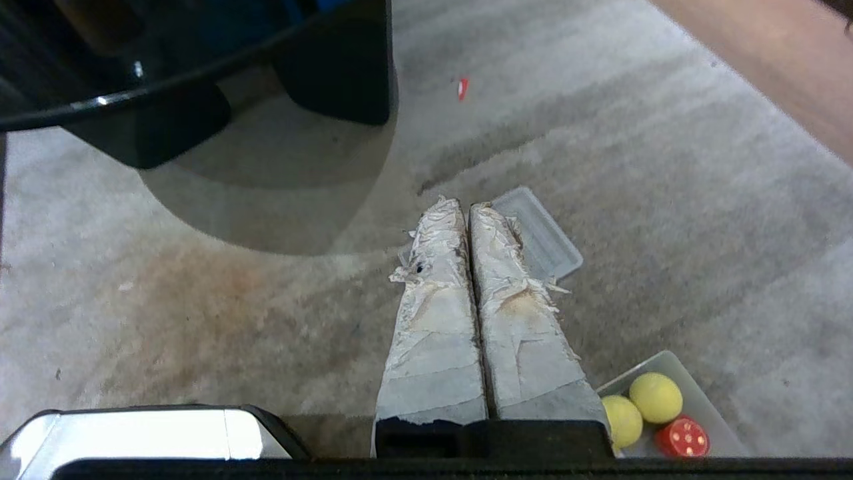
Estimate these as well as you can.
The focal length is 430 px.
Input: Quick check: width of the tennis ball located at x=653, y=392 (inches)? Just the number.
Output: 2.4
